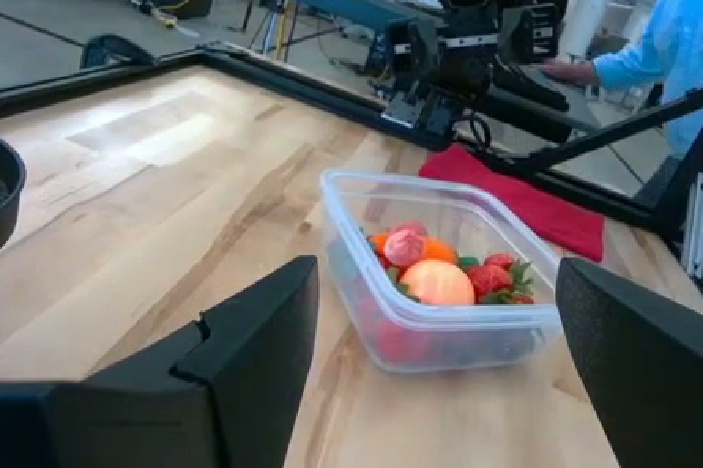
> From fingertips to the strawberry near (489, 278), what's the distance (cm)?
Around 27.2 cm, I'd say.
> Fingertips to the round pink-orange fruit near (437, 281): how far (cm)?
Around 24.7 cm, I'd say.
